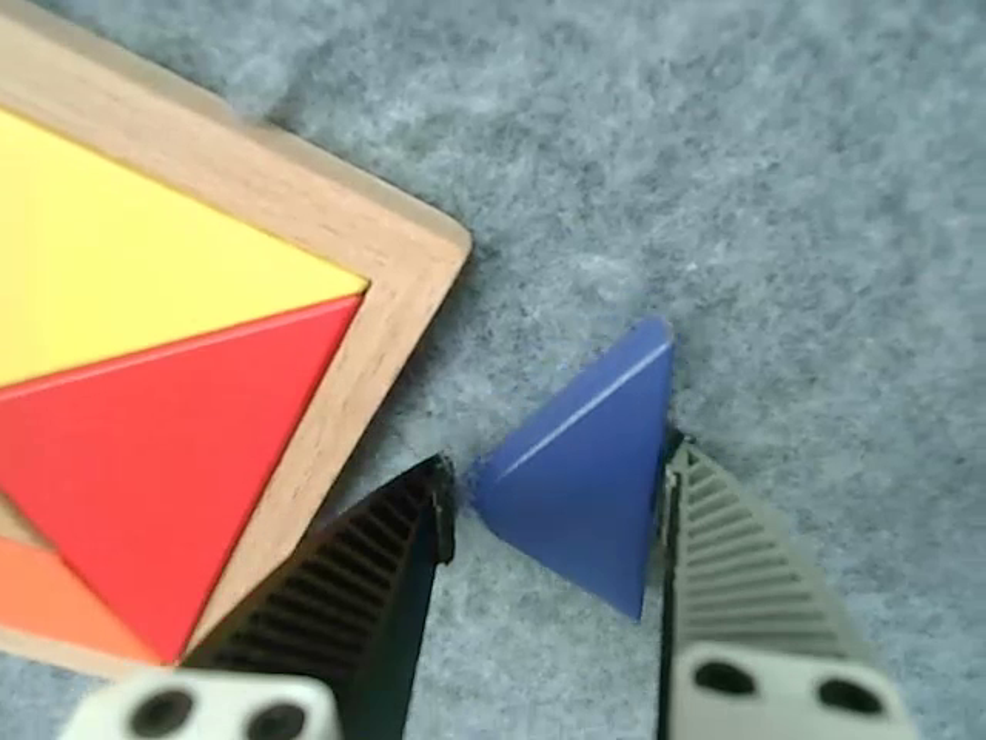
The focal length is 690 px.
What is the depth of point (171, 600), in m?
0.130
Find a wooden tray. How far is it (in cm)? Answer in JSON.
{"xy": [409, 262], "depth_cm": 9.4}
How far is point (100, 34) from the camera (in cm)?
8.5
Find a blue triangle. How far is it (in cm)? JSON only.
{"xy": [586, 447], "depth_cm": 11.2}
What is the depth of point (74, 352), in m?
0.099
